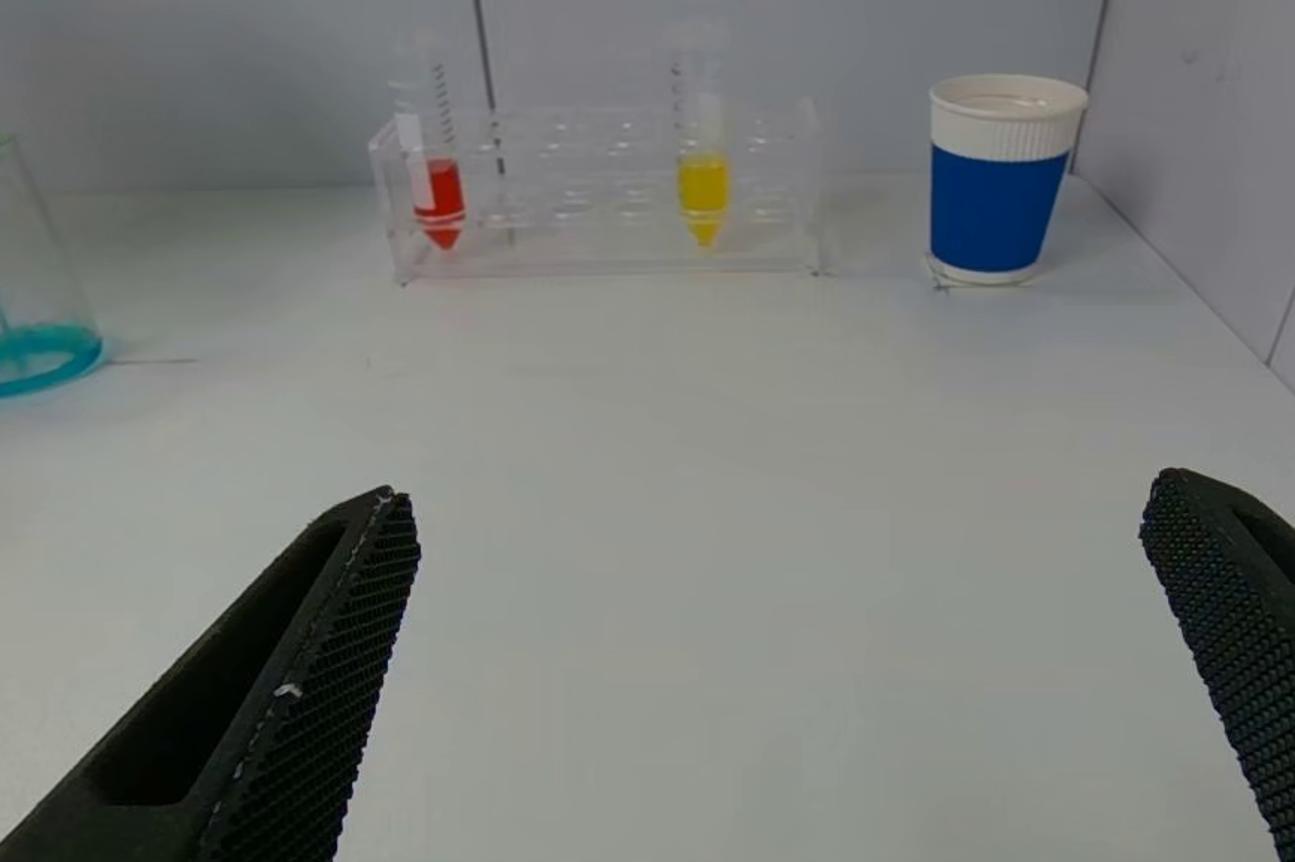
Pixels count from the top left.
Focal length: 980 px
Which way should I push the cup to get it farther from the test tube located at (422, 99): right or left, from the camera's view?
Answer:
right
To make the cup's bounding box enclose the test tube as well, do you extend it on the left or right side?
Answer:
left
